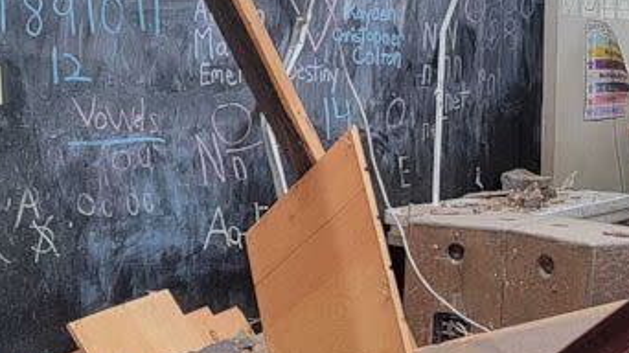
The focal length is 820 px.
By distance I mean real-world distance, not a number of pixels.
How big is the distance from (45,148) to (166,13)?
66cm

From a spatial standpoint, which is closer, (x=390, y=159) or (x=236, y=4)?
(x=236, y=4)

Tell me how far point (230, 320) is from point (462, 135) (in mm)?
2048

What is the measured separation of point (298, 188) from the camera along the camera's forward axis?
1.39 metres

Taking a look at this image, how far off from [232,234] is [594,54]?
2641 millimetres

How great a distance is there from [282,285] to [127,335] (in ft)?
3.14

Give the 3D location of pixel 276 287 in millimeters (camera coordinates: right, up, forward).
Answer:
(-62, -188, 1417)

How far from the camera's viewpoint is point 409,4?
12.8 ft

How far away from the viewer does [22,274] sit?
285 cm

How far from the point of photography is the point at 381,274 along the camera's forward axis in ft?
3.74

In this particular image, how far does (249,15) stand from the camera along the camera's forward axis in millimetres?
1447

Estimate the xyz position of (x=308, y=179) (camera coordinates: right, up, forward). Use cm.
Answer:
(-1, 0, 137)

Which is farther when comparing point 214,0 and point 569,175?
point 569,175

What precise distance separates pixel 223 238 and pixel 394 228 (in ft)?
2.49

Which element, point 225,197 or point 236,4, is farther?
point 225,197

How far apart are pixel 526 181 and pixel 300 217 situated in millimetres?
2659

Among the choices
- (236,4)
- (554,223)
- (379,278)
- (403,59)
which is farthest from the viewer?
(403,59)

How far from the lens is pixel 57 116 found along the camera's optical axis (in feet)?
9.41

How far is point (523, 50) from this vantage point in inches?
176

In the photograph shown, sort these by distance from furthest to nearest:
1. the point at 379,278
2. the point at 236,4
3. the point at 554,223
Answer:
1. the point at 554,223
2. the point at 236,4
3. the point at 379,278

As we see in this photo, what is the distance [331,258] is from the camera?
126 centimetres

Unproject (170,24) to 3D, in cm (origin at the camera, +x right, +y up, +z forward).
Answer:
(-53, 57, 311)

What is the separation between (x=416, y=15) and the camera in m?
3.93
